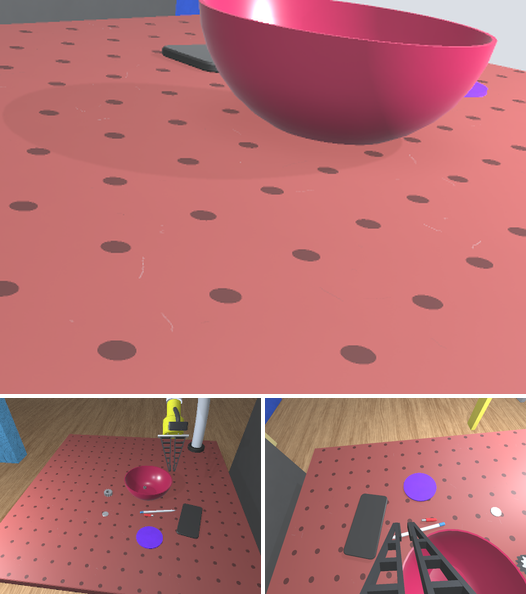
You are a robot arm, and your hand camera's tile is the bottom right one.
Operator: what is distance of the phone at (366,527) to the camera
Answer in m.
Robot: The camera is 0.296 meters from the phone at (366,527).
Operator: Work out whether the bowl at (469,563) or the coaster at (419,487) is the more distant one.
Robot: Probably the coaster.
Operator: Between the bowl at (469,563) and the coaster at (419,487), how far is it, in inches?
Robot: They're about 7.9 inches apart.
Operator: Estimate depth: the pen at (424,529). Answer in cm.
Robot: About 28.6 centimeters.
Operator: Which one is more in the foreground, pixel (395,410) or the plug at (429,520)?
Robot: The plug at (429,520) is closer to the camera.
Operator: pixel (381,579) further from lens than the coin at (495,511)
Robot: No.
